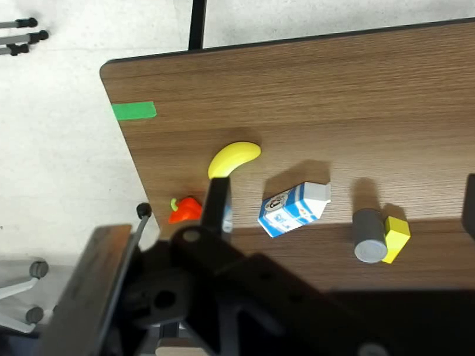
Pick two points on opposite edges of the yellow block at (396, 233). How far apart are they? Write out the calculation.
Actual size ≈ 5.6 cm
Endpoints: (394, 259), (398, 218)
Apparent size = √((398 − 394)² + (259 − 218)²) = 41 px
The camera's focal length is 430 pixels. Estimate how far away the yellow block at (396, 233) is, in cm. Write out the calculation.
Depth = focal length × actual size ÷ apparent size = 430 × 5.6 ÷ 41 = 58.7 cm
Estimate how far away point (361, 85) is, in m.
0.518
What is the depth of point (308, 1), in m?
1.205
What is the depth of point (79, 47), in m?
1.400
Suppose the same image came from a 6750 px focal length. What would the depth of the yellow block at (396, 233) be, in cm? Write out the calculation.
Depth = focal length × actual size ÷ apparent size = 6750 × 5.6 ÷ 41 = 922.0 cm
